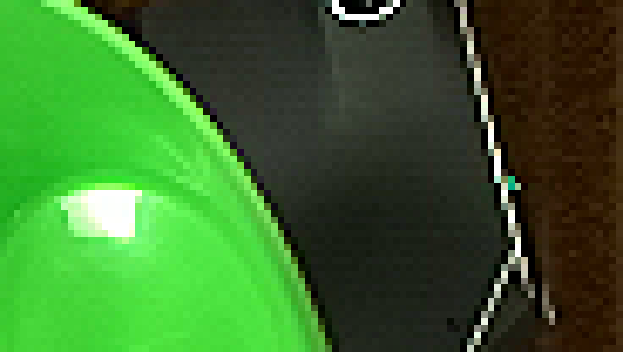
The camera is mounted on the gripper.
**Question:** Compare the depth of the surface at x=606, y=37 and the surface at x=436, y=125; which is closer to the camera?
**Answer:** surface at x=436, y=125

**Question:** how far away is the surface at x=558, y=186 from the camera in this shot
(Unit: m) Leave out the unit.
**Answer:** 0.679

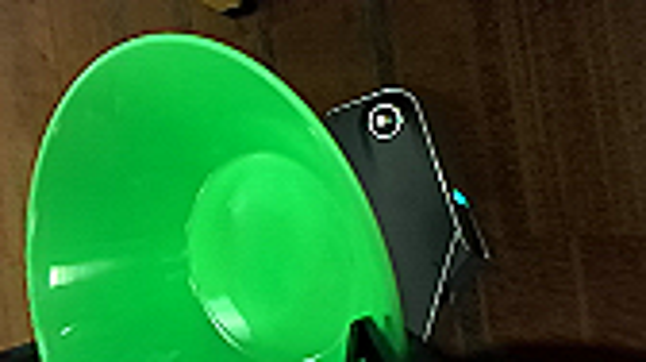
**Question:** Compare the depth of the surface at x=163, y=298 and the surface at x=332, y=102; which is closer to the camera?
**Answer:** surface at x=163, y=298

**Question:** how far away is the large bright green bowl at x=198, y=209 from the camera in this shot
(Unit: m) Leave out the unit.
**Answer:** 0.185

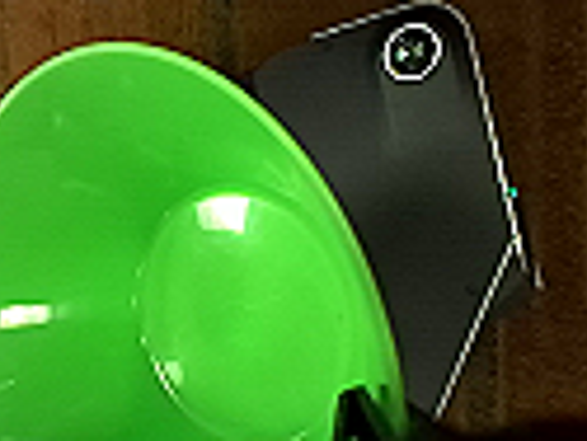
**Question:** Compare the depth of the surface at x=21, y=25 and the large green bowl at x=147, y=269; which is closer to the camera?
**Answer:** large green bowl at x=147, y=269

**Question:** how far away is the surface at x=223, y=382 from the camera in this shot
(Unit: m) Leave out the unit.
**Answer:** 0.171

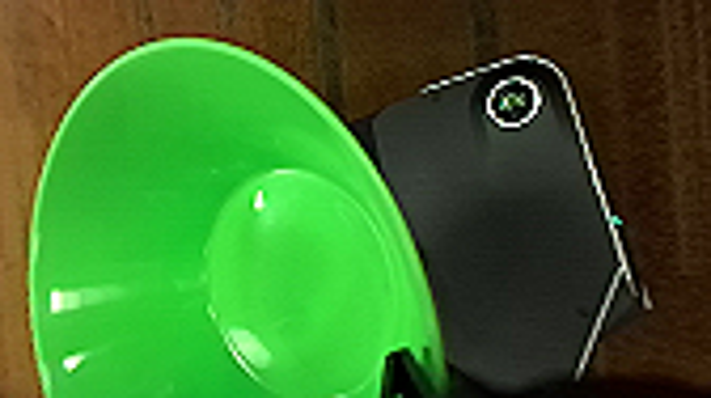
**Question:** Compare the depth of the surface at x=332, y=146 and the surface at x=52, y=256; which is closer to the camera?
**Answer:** surface at x=332, y=146

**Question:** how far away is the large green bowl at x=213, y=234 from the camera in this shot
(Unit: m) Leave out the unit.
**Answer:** 0.193

